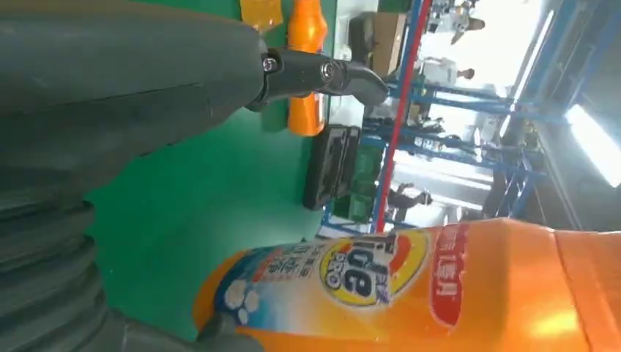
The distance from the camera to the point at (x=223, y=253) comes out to 0.539 m.
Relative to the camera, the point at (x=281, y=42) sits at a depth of 0.551 m.
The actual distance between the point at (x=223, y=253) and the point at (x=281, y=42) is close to 0.382 m.
